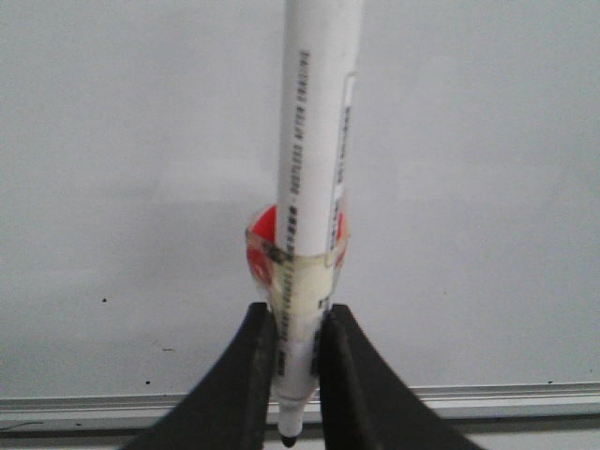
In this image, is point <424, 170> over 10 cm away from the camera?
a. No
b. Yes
b. Yes
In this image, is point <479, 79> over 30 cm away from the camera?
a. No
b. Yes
a. No
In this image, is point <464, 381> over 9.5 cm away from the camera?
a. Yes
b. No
a. Yes
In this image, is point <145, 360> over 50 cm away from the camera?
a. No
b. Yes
a. No
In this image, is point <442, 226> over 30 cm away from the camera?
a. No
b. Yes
a. No
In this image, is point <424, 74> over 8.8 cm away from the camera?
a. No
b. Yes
b. Yes
